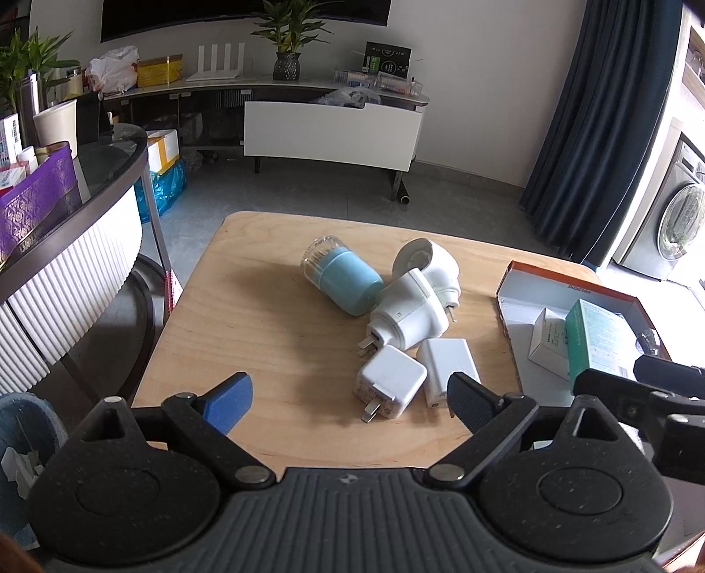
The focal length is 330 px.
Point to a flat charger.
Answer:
(449, 368)

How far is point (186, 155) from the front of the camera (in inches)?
46.72

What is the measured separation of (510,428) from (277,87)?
3.940 feet

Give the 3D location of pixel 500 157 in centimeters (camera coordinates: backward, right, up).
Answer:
(-141.0, 74.5, 72.4)

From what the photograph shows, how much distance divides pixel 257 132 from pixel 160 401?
39.56 inches

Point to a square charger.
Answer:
(390, 383)

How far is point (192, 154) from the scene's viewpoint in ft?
3.96

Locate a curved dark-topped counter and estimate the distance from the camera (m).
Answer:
(110,176), 0.329 m

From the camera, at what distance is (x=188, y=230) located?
0.98 metres

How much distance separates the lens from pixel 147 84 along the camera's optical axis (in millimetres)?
948

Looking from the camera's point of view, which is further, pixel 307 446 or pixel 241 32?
pixel 241 32

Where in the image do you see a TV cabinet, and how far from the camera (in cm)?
[330,132], 97.8 cm

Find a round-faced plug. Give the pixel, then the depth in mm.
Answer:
(429, 262), 280 mm

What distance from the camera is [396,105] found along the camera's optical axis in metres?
0.99

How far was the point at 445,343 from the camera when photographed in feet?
0.81

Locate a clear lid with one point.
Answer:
(315, 257)

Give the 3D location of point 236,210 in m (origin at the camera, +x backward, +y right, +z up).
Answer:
(-1.088, -0.406, 0.325)

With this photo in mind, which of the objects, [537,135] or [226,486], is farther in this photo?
[537,135]

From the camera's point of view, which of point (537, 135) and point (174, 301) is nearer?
point (174, 301)

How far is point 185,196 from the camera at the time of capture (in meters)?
1.12

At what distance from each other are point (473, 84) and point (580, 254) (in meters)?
0.87

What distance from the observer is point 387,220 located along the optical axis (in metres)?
1.16

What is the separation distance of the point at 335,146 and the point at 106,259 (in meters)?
0.83
